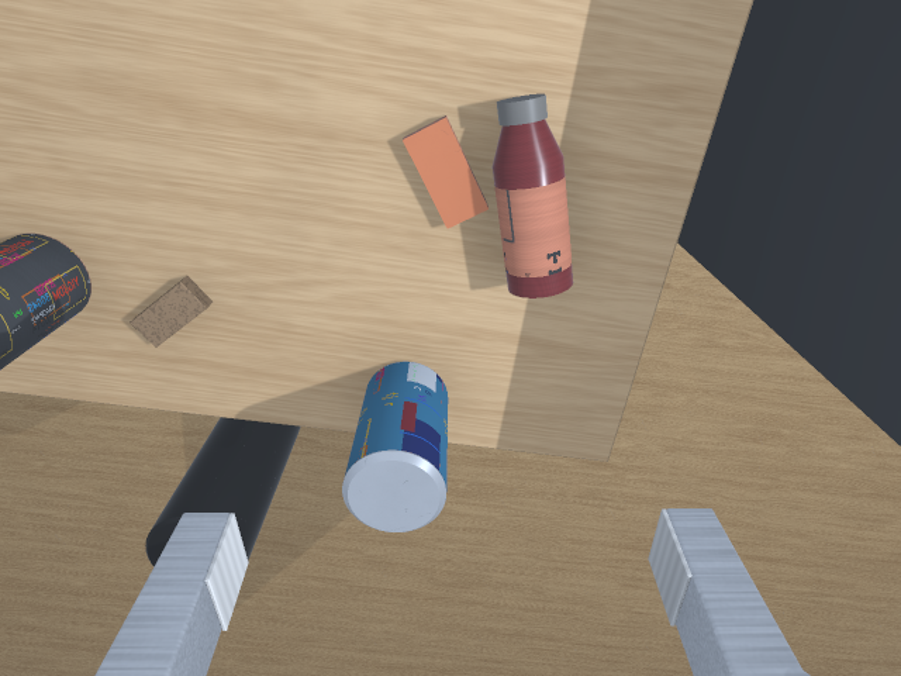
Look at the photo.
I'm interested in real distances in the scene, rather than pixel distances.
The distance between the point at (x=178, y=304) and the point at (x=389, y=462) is 202 mm.
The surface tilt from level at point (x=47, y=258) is 90 deg.
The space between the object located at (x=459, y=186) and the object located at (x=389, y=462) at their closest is 112 mm.
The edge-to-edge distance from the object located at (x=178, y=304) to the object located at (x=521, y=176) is 218 mm.
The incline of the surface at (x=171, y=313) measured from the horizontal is 0 deg.
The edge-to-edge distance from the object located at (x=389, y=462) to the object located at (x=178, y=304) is 131 mm.
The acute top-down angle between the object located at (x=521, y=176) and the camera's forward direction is 10 deg.
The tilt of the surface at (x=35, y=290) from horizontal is 90 deg.
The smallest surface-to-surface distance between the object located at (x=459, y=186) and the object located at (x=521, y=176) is 7 mm.
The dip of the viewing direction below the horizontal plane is 64 deg.
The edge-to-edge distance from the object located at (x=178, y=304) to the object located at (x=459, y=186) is 184 mm.
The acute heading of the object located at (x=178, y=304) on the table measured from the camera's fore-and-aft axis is 53 deg.
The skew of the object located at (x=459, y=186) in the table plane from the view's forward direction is 27 deg.
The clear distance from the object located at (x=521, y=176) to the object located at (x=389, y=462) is 93 mm.
